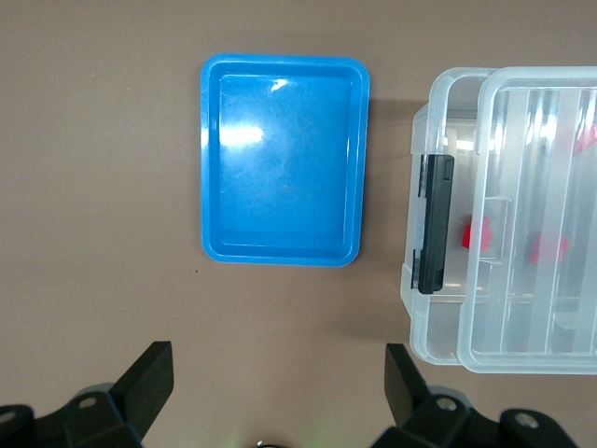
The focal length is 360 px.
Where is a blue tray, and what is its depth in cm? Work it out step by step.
Pixel: (284, 117)
Edge pixels: (278, 263), (286, 56)
Size in the image = √((286 - 278)² + (263 - 56)²) = 207 px
Physical size ≈ 33.1 cm
Distance = focal length · physical size / size in the image = 360 · 33.1 / 207 = 57.6 cm
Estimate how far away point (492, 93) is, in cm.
41.5
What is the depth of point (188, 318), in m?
0.659
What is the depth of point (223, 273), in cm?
64.4
